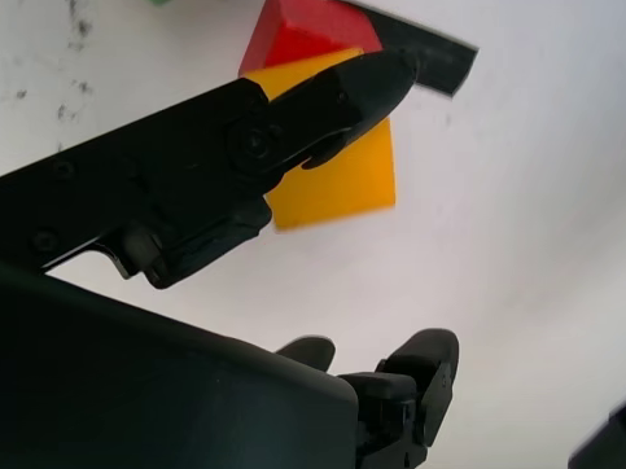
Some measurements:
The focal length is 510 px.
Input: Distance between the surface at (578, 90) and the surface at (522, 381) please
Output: ~15.3 inches
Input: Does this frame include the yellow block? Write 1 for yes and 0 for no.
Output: 1
